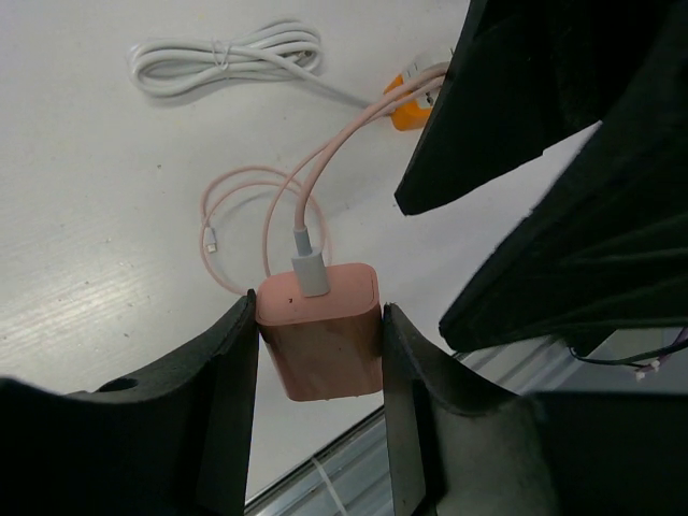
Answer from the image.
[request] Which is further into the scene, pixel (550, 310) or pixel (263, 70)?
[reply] pixel (263, 70)
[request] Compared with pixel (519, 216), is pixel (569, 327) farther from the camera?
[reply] no
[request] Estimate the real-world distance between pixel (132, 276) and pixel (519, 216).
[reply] 40.5 centimetres
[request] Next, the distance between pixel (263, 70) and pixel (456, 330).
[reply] 35.4 centimetres
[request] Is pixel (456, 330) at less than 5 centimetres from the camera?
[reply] no
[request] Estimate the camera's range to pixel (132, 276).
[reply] 33.8 centimetres
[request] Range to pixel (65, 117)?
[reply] 33.9 centimetres
